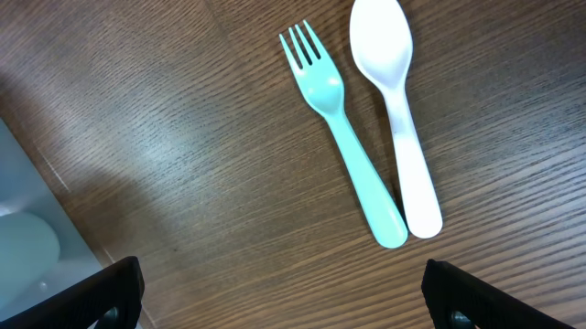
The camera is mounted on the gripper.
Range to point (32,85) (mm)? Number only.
221

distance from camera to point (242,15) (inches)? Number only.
7.2

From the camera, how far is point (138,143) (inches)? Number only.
8.7

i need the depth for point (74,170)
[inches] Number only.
9.3

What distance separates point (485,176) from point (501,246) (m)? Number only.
0.053

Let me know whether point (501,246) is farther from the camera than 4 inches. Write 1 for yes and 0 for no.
1

